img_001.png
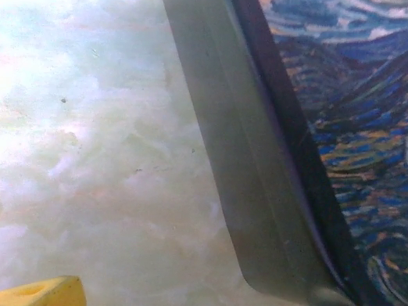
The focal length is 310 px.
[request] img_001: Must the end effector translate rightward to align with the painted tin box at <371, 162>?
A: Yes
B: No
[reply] A
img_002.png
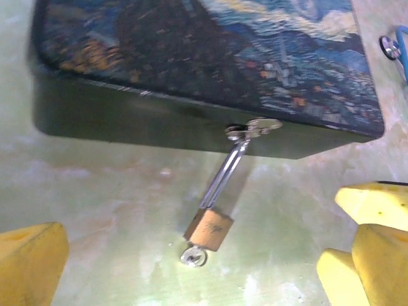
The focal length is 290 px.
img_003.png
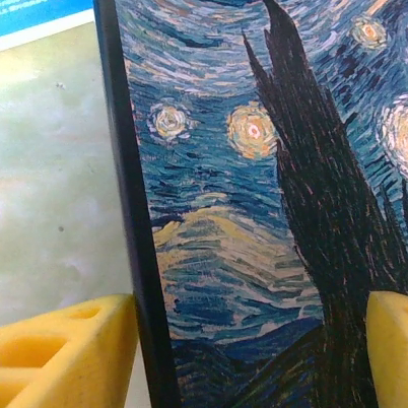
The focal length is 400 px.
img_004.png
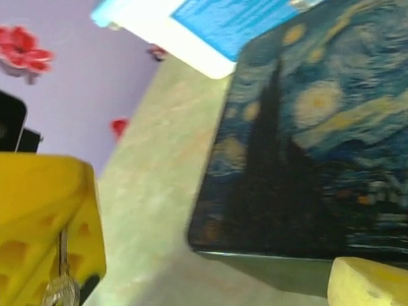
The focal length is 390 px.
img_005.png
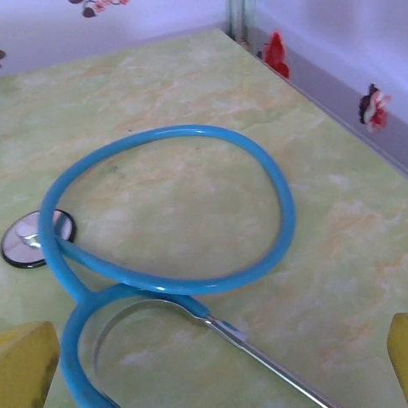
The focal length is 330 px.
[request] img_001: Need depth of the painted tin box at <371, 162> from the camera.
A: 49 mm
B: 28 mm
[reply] A
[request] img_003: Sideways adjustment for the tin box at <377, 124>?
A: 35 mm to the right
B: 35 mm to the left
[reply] A
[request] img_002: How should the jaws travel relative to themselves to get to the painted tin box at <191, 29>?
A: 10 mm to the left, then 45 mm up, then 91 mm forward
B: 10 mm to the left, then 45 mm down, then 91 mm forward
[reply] A
